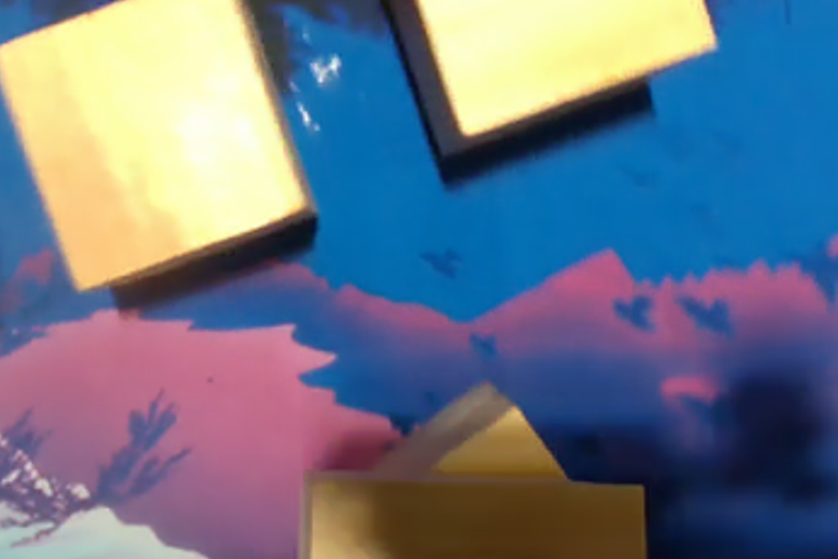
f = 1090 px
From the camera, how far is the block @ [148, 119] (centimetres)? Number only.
25.7
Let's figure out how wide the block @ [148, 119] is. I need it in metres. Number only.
0.060
